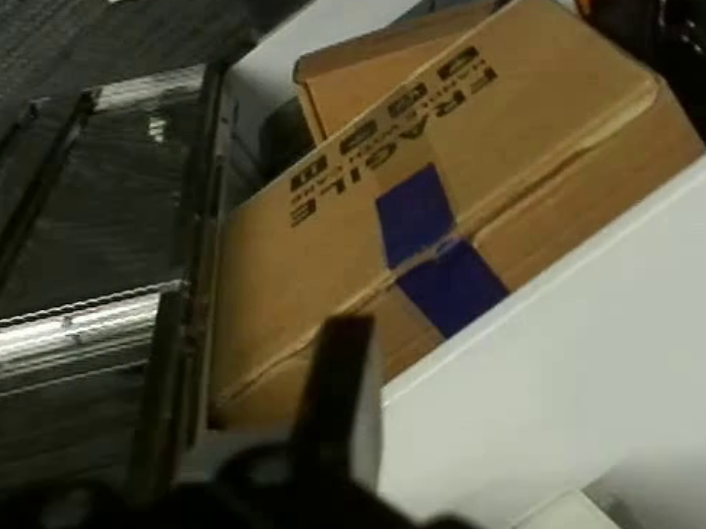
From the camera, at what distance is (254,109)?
136.2 cm

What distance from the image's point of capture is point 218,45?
5.288 ft

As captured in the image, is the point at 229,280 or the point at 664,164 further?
the point at 229,280

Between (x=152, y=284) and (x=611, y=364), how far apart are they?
355 mm

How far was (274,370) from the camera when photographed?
0.66 metres

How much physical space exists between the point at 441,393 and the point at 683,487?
0.15 metres

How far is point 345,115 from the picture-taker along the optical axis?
102.4 cm

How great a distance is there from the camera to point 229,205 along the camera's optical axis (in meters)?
1.02

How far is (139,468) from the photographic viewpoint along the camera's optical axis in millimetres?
552

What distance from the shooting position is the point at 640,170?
0.60 metres

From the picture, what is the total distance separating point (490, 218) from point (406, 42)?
42.2 cm

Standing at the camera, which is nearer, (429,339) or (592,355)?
(592,355)

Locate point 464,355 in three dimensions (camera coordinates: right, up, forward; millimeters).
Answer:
(56, -45, 522)

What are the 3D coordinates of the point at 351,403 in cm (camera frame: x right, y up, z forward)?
(0.0, -1.7, 12.9)

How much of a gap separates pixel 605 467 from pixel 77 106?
0.98m

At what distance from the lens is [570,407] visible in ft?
1.76

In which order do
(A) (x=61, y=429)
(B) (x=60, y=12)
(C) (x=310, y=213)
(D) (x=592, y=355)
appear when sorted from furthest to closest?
(B) (x=60, y=12) → (C) (x=310, y=213) → (A) (x=61, y=429) → (D) (x=592, y=355)

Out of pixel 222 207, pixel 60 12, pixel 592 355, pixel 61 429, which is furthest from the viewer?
pixel 60 12

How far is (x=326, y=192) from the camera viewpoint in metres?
0.83

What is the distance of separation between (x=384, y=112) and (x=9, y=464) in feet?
1.35

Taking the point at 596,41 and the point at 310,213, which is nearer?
the point at 596,41

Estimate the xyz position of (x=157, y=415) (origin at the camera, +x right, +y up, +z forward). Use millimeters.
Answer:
(-105, -83, 598)

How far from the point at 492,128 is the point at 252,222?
25.9 cm
